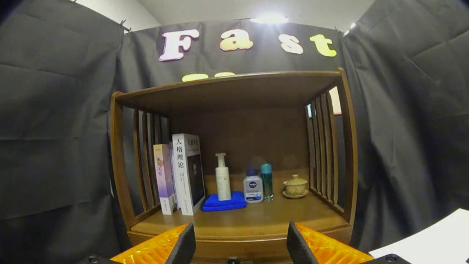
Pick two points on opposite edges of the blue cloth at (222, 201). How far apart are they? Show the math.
Physical size ~ 12.6 cm
Endpoints: (203, 203), (244, 199)
Size in the image = sqrt((244 - 203)**2 + (203 - 199)**2) = 41 px
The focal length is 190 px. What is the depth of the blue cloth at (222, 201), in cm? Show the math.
Distance from the camera = focal length * physical size / size in the image = 190 * 12.6 / 41 = 58.4 cm
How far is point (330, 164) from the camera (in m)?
0.491
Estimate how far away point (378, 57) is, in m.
0.940
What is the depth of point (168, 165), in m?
0.530
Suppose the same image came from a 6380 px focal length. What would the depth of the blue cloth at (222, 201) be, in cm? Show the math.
Distance from the camera = focal length * physical size / size in the image = 6380 * 12.6 / 41 = 1960.7 cm
